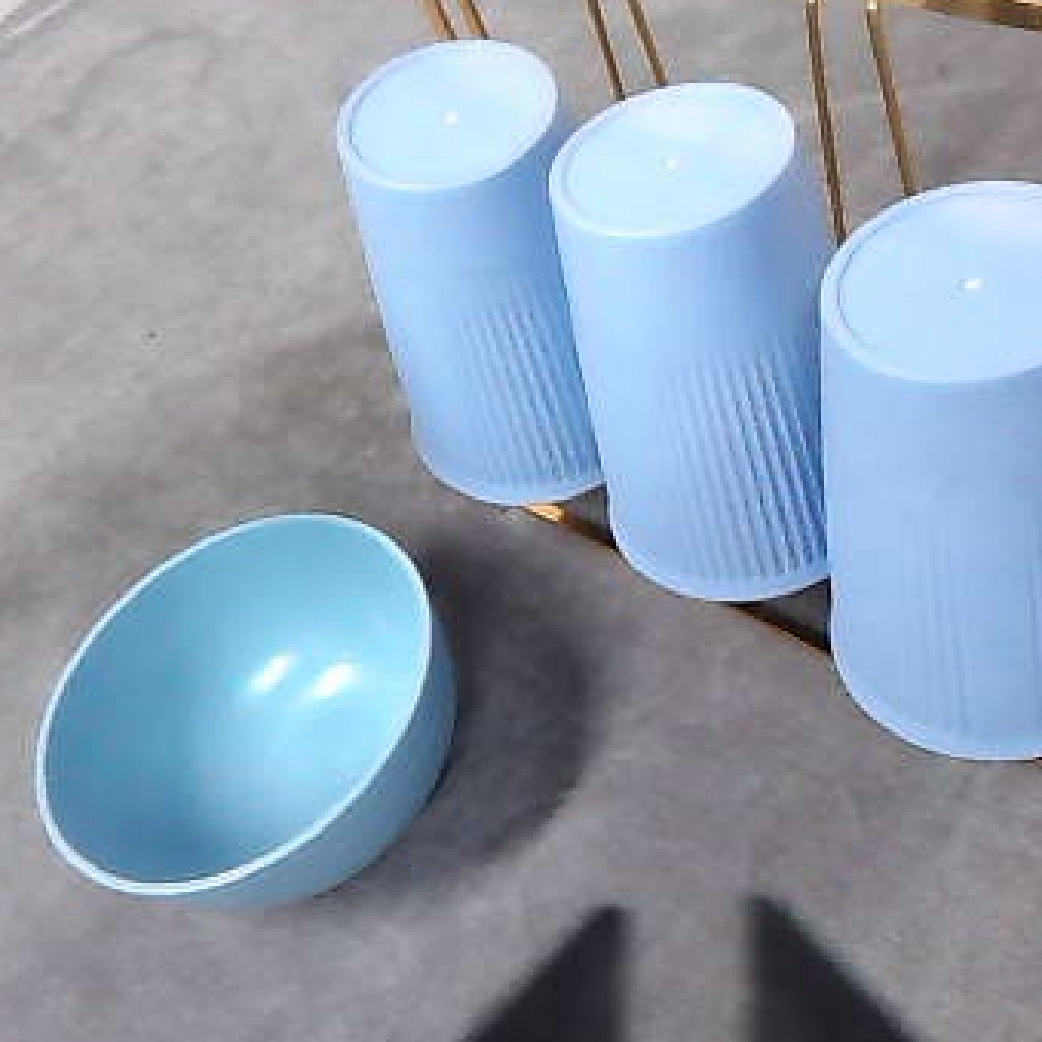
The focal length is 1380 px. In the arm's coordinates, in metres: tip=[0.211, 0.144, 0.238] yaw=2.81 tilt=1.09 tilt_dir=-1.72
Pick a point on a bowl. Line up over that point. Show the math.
Bowl: pixel (243, 737)
Spot straight below the gripper: below the image
Error right in the image ≈ -0.207 m
Error up in the image ≈ 0.188 m
Image right, in the arm's axes = (cos(yaw), sin(yaw)) = (cos(2.81), sin(2.81)) = (-0.946, 0.326)
Image up, in the arm's axes = (-sin(yaw), cos(yaw)) = (-0.326, -0.946)
Move = error right × image right + error up × image up = -0.207 × (-0.946, 0.326) + 0.188 × (-0.326, -0.946) = (0.135, -0.245) m
Target = tip + move = (0.211, 0.144) + (0.135, -0.245) = (0.346, -0.101) m
Distance to move = √(0.135² + (-0.245)²) = 0.280 m
Lined up before moving (within 0.02 m)? 0.280 ≥ 0.02, so no
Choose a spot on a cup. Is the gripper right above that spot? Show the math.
Cup: pixel (1006, 599)
Spot straight below the gripper: below the image
Error right in the image ≈ 0.029 m
Error up in the image ≈ 0.125 m
Image right, in the arm's axes = (cos(yaw), sin(yaw)) = (cos(2.81), sin(2.81)) = (-0.946, 0.326)
Image up, in the arm's axes = (-sin(yaw), cos(yaw)) = (-0.326, -0.946)
Move = error right × image right + error up × image up = 0.029 × (-0.946, 0.326) + 0.125 × (-0.326, -0.946) = (-0.068, -0.109) m
Target = tip + move = (0.211, 0.144) + (-0.068, -0.109) = (0.143, 0.035) m
Distance to move = √((-0.068)² + (-0.109)²) = 0.128 m
Lined up (within 0.02 m)? 0.128 ≥ 0.02, so no
